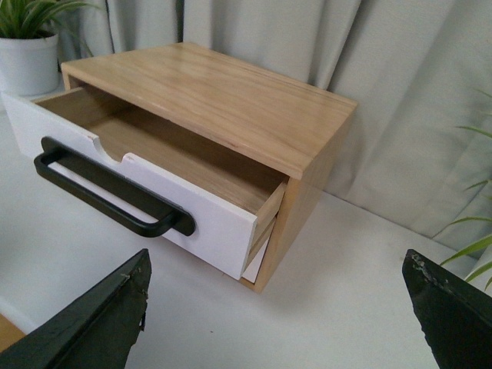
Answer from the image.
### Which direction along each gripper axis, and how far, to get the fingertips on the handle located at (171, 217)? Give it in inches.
3.0 left / 3.6 down / 5.9 forward

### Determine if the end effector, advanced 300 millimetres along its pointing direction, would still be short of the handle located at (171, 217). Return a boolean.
false

